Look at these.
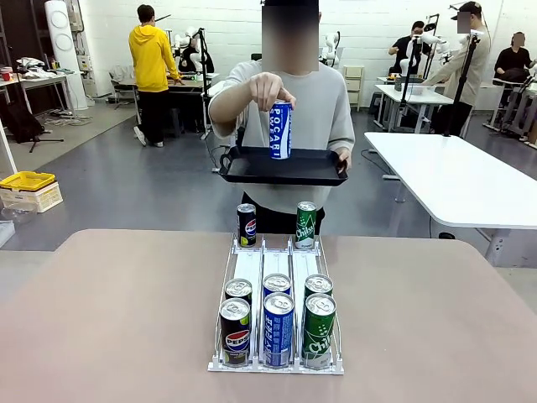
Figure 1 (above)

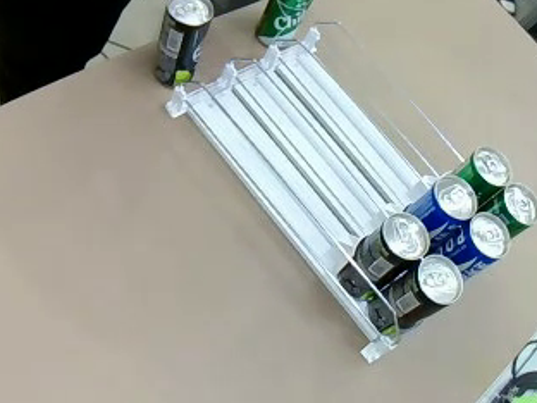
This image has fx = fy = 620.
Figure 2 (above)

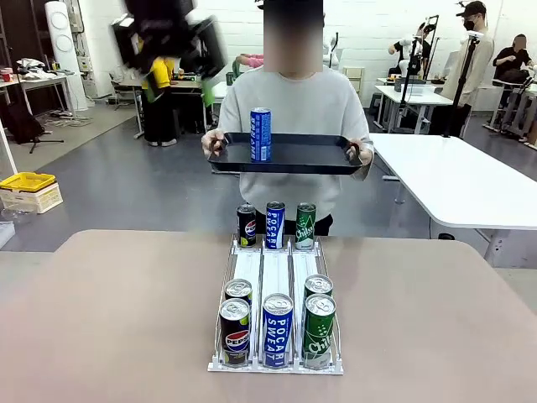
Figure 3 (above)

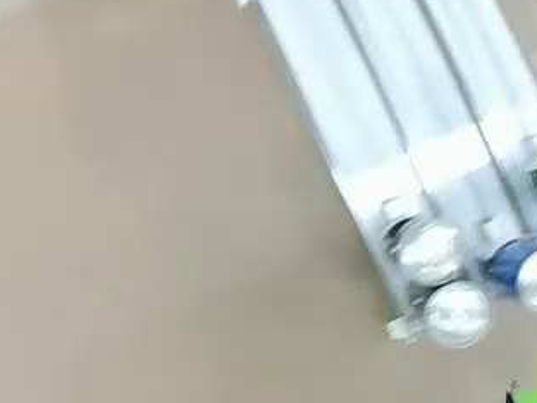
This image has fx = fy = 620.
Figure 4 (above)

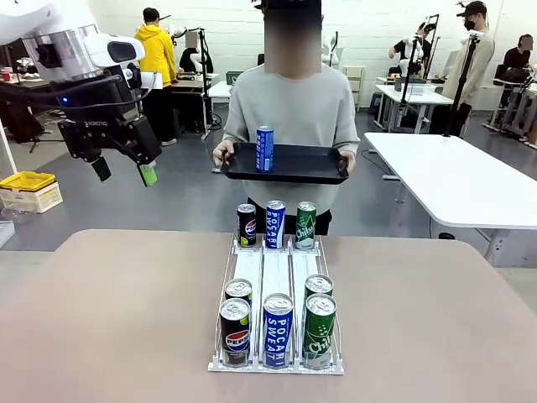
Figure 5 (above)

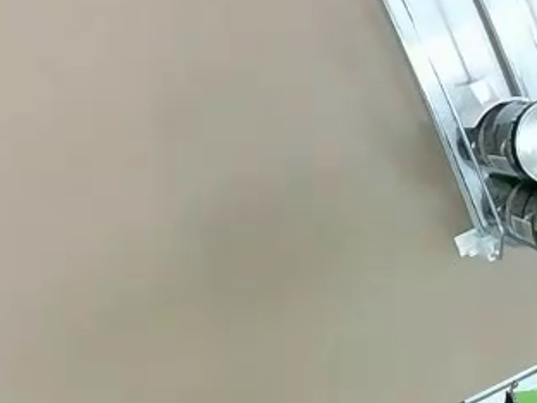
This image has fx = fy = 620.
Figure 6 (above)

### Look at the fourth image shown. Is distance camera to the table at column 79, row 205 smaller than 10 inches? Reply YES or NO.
NO

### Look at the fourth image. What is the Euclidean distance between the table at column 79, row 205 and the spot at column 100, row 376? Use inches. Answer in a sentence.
The spot at column 100, row 376 lies at a distance from the table at column 79, row 205 of about 6.9 inches.

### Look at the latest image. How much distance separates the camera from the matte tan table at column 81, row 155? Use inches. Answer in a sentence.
The matte tan table at column 81, row 155 has a depth from the camera of 18.1 inches.

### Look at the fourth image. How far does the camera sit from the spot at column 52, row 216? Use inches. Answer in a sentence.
The spot at column 52, row 216 appears at a camera distance of 24.0 inches.

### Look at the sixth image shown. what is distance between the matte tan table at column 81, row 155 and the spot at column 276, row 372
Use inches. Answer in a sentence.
In the real scene, the matte tan table at column 81, row 155 and the spot at column 276, row 372 are separated by 9.0 inches, point to point.

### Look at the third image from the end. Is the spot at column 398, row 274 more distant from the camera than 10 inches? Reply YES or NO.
YES

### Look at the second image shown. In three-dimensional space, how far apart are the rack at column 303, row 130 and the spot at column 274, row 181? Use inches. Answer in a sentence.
The estimated distance from the spot at column 274, row 181 to the rack at column 303, row 130 is 3.6 inches.

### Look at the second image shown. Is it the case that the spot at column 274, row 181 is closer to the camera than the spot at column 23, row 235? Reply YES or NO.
NO

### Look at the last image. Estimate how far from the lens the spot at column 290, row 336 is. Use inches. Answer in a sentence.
Along the camera's viewing axis, the spot at column 290, row 336 is 19.1 inches out.

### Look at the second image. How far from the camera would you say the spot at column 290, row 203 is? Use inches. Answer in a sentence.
The estimated depth of the spot at column 290, row 203 from the camera is 28.2 inches.

